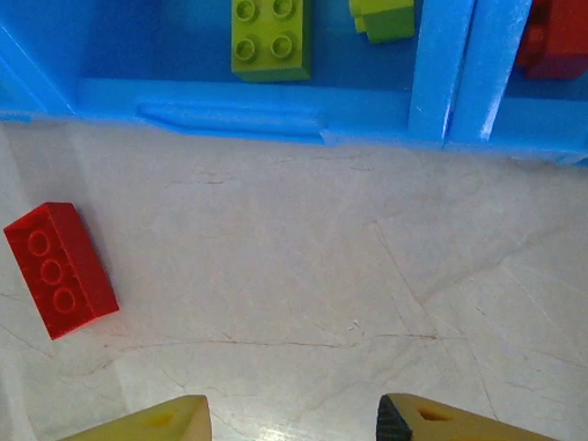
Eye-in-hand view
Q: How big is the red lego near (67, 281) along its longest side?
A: Approximately 6.3 centimeters.
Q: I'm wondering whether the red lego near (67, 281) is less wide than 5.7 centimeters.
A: yes
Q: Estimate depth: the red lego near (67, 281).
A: Roughly 22.9 centimeters.
